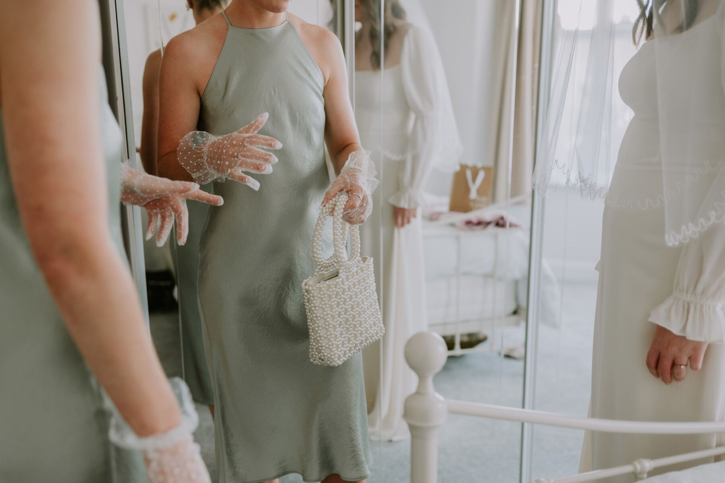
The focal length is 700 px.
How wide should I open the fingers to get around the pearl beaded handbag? Around 0.15 meters, I'd say.
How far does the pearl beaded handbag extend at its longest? I make the pearl beaded handbag about 0.35 meters.
